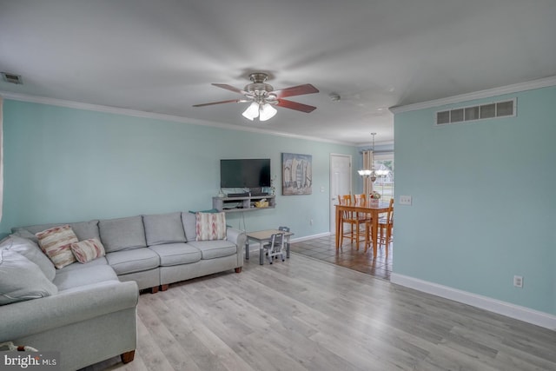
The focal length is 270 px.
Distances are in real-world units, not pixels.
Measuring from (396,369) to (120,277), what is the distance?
293 centimetres

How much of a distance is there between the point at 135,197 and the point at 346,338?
3.36 m

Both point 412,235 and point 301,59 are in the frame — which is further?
point 412,235

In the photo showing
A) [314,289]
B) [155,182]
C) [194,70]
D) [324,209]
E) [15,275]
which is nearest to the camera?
[15,275]

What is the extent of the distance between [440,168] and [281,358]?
2841mm

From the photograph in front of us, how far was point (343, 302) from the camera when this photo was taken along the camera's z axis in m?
3.14

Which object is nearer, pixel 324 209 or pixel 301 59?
pixel 301 59

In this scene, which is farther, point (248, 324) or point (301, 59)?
point (248, 324)

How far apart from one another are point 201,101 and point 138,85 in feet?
2.54

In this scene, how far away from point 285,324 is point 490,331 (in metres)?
1.95

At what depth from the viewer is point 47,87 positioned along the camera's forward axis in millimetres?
2922

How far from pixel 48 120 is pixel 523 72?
519 cm

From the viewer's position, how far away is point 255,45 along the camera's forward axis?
1996mm

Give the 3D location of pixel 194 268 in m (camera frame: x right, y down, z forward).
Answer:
(-1.13, 1.12, 3.64)

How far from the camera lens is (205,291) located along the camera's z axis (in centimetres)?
344

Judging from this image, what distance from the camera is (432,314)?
289cm

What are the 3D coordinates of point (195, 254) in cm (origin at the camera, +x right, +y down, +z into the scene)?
(-111, 93, 366)

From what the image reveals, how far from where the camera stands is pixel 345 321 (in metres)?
2.71

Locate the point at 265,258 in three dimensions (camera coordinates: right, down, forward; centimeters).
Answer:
(-22, 130, 481)

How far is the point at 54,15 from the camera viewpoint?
163 cm

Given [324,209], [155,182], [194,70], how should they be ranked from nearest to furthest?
[194,70] < [155,182] < [324,209]

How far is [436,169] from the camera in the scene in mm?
3420

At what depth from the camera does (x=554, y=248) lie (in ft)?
8.72
